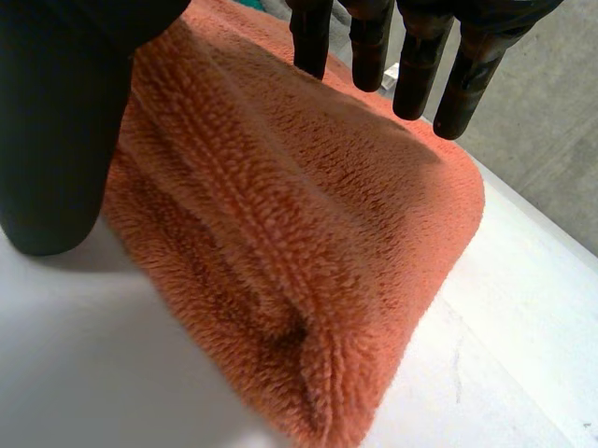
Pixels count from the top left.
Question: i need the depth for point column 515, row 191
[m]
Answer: 0.642 m

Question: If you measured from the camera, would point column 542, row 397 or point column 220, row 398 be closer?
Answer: Point column 220, row 398

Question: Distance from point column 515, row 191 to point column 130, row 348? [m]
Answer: 0.705 m

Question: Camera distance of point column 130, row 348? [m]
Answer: 0.085 m

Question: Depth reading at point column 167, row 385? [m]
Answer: 0.083 m

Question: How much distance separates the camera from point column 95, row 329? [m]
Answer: 0.085 m

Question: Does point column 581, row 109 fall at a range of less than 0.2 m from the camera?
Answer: No

